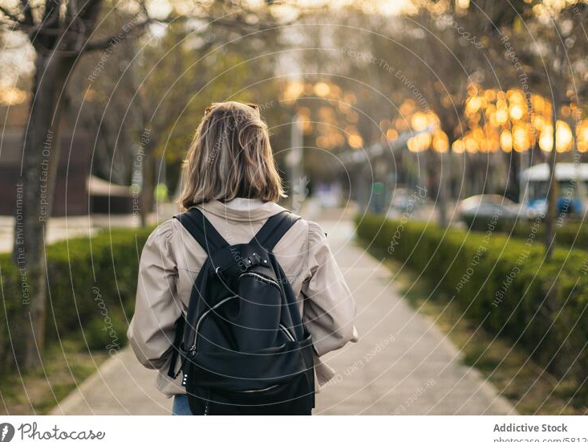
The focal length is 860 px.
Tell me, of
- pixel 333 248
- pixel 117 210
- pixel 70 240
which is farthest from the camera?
pixel 117 210

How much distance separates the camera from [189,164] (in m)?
3.34

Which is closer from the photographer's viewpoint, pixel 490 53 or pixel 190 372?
pixel 190 372

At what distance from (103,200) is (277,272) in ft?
147

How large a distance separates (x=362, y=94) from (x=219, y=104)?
27.8 meters

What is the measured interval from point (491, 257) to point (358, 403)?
11.3 feet

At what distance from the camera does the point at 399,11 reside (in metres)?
19.9

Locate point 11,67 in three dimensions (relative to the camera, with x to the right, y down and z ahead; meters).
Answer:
(-6.14, -3.34, 18.65)

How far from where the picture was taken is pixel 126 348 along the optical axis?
33.8ft

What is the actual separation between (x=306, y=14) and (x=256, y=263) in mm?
4908

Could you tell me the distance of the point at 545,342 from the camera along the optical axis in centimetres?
812

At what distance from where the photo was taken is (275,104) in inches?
1399

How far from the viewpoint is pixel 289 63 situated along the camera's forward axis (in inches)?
1155

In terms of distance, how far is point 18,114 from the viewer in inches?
1579

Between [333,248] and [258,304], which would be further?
[333,248]

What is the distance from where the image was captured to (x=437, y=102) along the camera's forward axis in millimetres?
17373

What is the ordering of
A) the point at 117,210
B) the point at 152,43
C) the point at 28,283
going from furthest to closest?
the point at 117,210
the point at 152,43
the point at 28,283

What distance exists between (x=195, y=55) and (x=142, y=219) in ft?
13.2

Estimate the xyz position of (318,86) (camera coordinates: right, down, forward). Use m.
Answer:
(0.87, -4.86, 31.00)

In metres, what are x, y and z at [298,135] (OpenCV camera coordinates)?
(0.18, -3.91, 39.19)

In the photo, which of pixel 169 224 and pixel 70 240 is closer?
pixel 169 224

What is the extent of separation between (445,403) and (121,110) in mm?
17132

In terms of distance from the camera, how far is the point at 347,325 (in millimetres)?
3358
